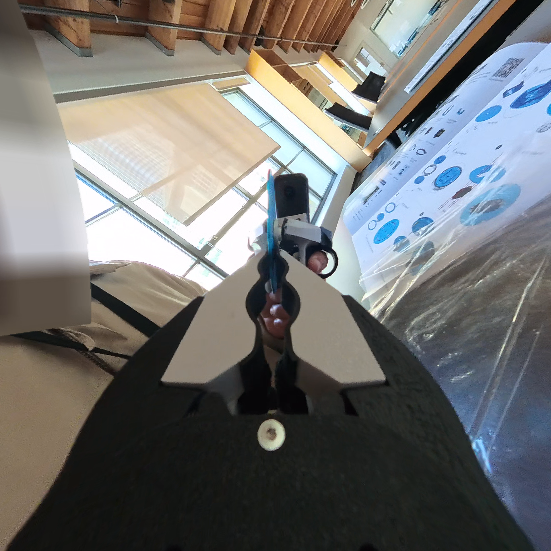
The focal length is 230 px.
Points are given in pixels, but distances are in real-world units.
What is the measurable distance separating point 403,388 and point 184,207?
7.480 ft

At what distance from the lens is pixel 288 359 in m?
0.072

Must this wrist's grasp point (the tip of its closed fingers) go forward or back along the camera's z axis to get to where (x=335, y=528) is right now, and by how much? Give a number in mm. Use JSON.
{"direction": "back", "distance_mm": 114}

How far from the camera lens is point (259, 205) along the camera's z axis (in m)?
3.012

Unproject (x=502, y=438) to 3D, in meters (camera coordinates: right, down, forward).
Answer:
(0.095, 0.068, 0.097)

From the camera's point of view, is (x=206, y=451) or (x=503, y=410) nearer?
(x=206, y=451)

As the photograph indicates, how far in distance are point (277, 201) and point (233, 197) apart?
2.684 meters

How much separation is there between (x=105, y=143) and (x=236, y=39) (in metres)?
3.633

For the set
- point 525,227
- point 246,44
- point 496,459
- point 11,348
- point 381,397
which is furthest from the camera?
point 246,44

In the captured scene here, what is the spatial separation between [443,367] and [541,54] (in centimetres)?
36.0

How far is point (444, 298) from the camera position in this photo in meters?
0.164

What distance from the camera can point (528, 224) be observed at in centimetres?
14.6

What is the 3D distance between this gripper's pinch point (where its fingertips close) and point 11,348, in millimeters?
230

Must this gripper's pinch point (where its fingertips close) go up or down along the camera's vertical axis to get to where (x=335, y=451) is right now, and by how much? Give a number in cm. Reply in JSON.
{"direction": "down", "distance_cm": 5.1}

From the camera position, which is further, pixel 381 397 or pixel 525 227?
pixel 525 227

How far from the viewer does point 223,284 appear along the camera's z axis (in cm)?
10.2

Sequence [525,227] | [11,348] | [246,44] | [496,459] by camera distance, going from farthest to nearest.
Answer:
[246,44] > [11,348] > [525,227] > [496,459]

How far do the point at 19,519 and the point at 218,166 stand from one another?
2848mm

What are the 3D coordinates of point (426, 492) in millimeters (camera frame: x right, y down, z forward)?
(27, 39, 42)

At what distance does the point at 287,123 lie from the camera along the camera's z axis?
4372 millimetres

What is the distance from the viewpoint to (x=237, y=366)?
6.7 cm

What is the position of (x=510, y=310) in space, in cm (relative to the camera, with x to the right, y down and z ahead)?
(12.7, 1.9, 12.4)

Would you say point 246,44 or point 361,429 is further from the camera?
point 246,44

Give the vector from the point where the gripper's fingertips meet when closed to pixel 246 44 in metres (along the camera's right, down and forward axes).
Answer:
(-0.557, -4.446, 4.320)

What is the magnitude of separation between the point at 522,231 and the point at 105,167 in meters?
2.468

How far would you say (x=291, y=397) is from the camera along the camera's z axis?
7.77 inches

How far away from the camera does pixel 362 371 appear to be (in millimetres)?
67
